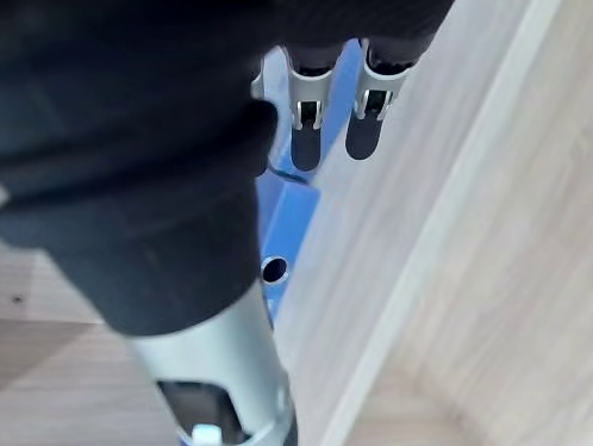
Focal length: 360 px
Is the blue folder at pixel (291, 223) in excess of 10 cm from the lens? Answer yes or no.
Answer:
yes
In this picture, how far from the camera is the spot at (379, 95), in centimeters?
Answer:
14.1 cm
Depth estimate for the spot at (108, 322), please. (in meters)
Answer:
0.058 m
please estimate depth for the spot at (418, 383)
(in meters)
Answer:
0.624 m
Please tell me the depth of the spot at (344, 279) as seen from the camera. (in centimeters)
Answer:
23.9 cm
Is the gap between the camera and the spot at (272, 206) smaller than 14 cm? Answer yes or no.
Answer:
no
